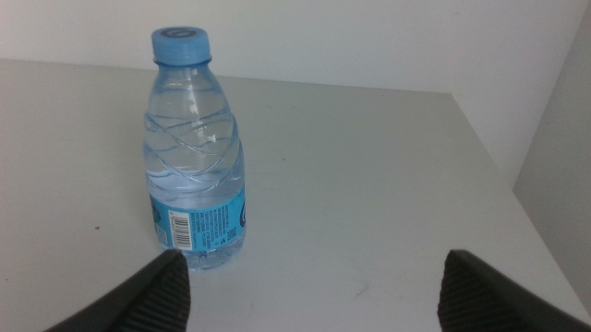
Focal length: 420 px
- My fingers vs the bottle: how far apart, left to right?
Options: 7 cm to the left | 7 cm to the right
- 7 cm to the left
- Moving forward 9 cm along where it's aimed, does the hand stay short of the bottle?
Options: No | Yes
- Yes
